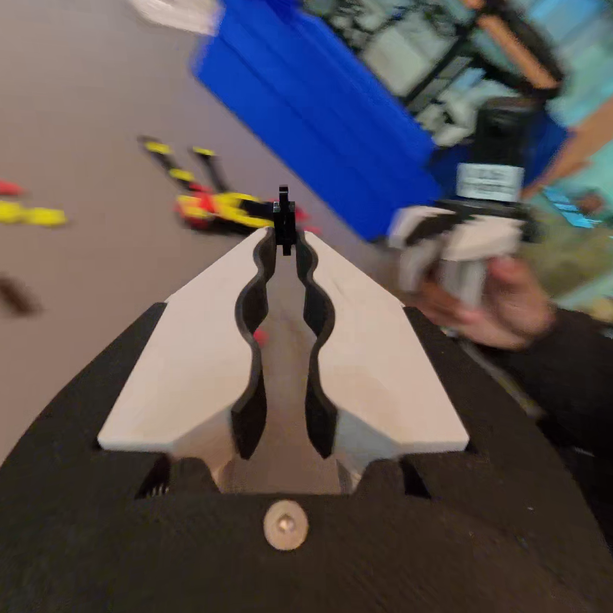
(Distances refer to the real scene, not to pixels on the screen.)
As the crow flies, point [602, 330] to point [550, 211] is 207.9 inches.
In this photo, of point [71, 195] and point [602, 330], the one closer to the camera is point [71, 195].
Judging by eye, point [73, 31] is 10.9 inches from the camera.
The depth of point [2, 325] is 6.0 inches.
